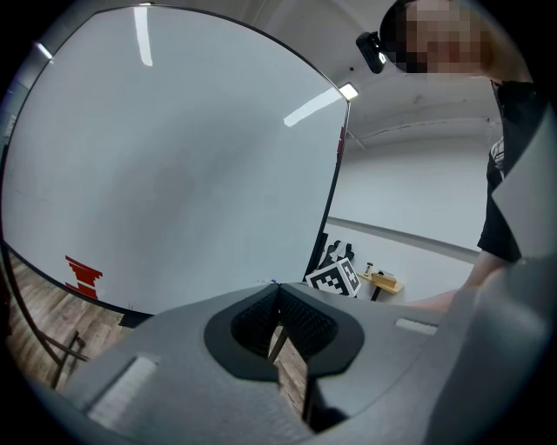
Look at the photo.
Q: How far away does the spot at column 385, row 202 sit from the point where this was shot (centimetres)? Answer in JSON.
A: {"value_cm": 200.5}
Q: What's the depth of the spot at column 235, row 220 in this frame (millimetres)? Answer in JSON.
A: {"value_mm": 292}
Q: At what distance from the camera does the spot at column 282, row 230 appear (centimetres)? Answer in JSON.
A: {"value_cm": 36.0}
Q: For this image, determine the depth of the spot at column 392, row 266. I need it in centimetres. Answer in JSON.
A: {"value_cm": 168.3}
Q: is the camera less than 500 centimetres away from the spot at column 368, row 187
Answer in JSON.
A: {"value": true}
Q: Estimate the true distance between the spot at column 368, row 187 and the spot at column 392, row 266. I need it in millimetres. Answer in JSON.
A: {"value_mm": 1572}
